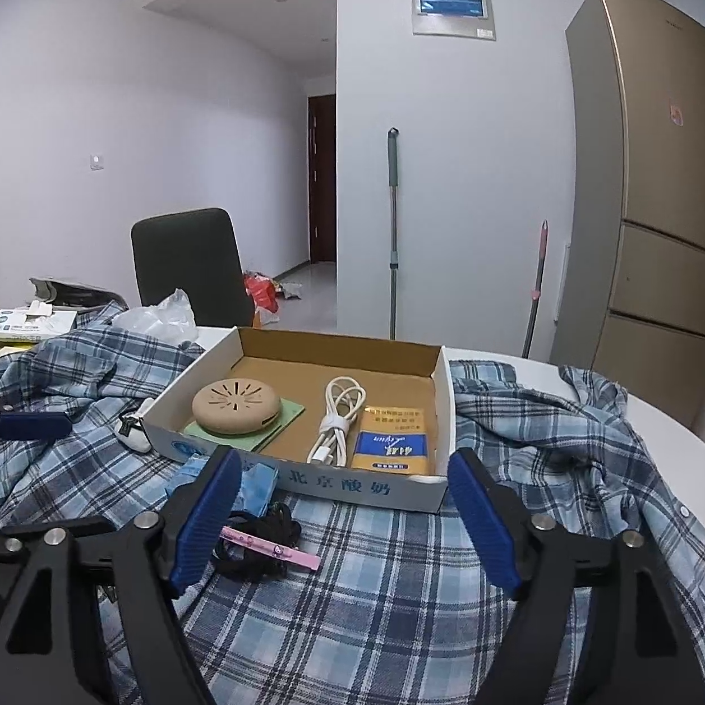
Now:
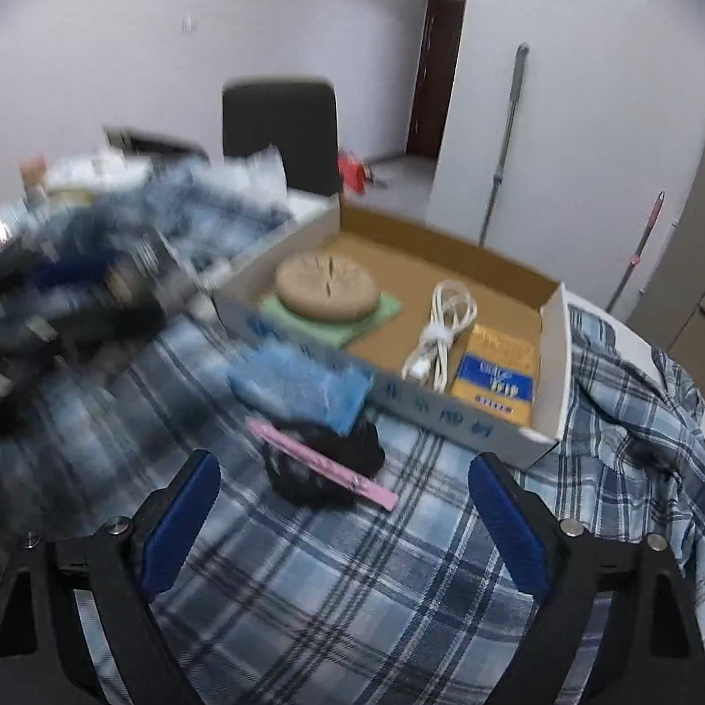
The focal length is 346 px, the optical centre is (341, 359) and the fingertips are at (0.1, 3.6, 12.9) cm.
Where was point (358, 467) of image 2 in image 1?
[278, 540]
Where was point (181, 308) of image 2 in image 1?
[119, 442]
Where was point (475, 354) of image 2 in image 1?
[370, 430]
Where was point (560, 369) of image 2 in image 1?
[447, 420]
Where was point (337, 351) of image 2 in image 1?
[250, 454]
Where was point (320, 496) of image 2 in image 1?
[257, 571]
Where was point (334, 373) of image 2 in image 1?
[244, 471]
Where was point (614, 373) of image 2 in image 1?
[510, 404]
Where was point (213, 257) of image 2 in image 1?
[140, 396]
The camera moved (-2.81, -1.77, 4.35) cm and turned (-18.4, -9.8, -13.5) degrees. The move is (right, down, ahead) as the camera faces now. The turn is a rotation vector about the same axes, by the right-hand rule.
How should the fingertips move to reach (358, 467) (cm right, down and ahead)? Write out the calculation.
Same point in image 1: (278, 540)
Lens distortion: too large to triangulate
Estimated depth ≈ 15.9 cm
Right of the camera = (x - centre x) × depth / focal length = (358 - 341) × 15.9 / 346 = 0.8 cm
Down from the camera = (y - centre y) × depth / focal length = (467 - 359) × 15.9 / 346 = 5.0 cm
From the fingertips = (right, down, depth) - fingertips = (0.8, 5.0, 15.9) - (0.1, 3.6, 12.9) = (0.7, 1.4, 3.0) cm
Would closing now pinch that exact spot? no
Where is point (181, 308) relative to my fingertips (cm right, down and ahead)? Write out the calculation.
Same point in image 1: (119, 442)
Lens distortion: too large to triangulate
Estimated depth ≈ 12.8 cm
Right of the camera ≈ -6.5 cm
Down from the camera ≈ -2.1 cm
From the fingertips = (right, down, depth) - fingertips = (-6.5, -2.1, 12.8) - (0.1, 3.6, 12.9) = (-6.6, -5.7, -0.1) cm
Would closing now pinch that exact spot? no
